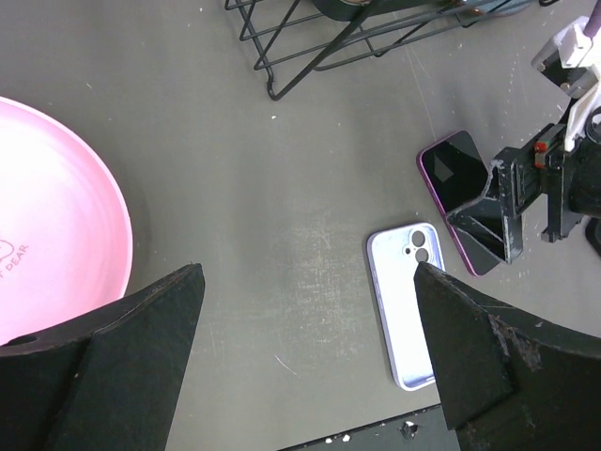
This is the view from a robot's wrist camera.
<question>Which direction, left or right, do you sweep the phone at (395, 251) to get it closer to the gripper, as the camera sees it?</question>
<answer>left</answer>
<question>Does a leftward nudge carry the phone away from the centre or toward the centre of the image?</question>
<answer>toward the centre</answer>
